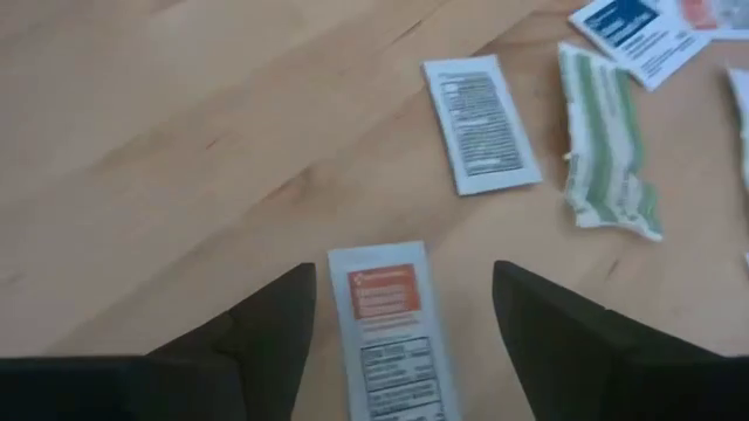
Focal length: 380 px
For my lab report, what is the width of the orange label located at 383,285?
0.014 meters.
Looking at this photo, what's the depth of the orange label located at 383,285?
0.120 meters.
Tell me which of the greenish strip located at 599,140 and the white packet located at 402,391 is more distant from the lens.
The greenish strip.
longest dimension the orange label located at 383,285
0.020 meters.
